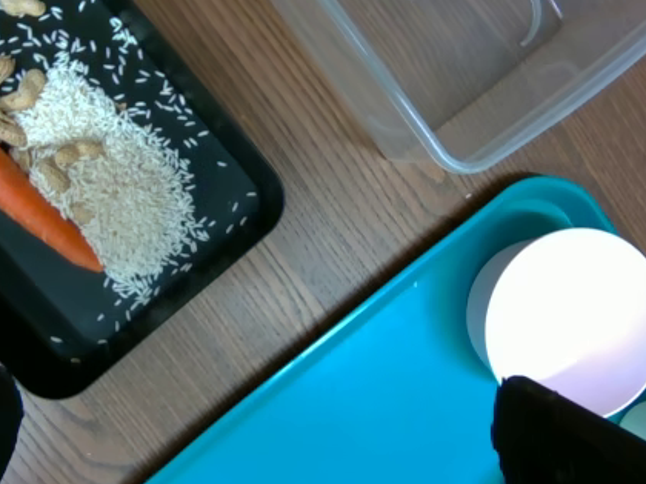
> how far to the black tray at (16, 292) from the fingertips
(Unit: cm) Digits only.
26.3
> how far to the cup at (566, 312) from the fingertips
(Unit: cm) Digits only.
31.6
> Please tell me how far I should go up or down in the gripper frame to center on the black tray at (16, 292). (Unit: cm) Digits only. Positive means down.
10.6
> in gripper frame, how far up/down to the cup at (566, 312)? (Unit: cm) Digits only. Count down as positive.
13.1
